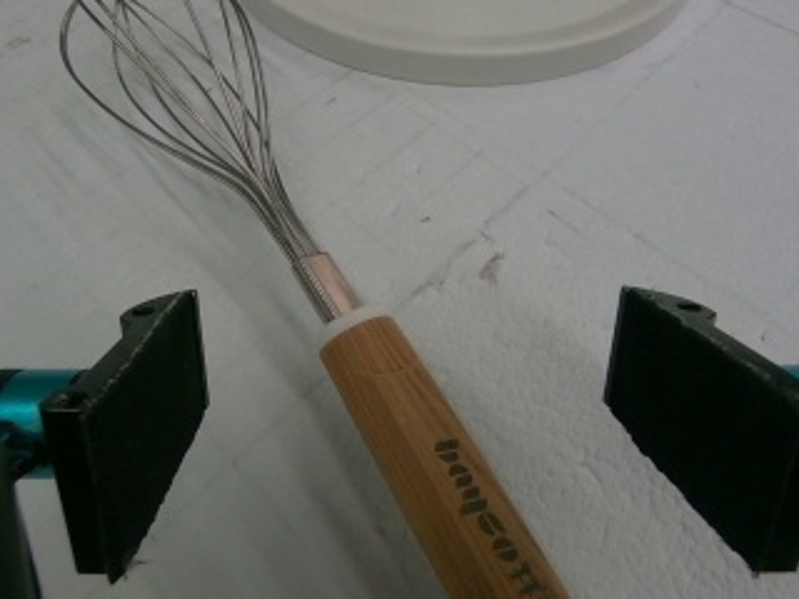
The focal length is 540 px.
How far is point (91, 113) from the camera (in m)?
0.19
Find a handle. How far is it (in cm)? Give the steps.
Pixel: (473, 532)
Endpoints: (397, 497), (476, 450)
Apparent size = sqrt((476 - 397)**2 + (497 - 450)**2) = 92 px
True size ~ 1.9 cm
Depth = focal length * true size / apparent size = 540 * 1.9 / 92 = 11.2 cm
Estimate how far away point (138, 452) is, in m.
0.07
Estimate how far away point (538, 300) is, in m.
0.15
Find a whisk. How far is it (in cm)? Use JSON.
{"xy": [183, 93], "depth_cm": 19.2}
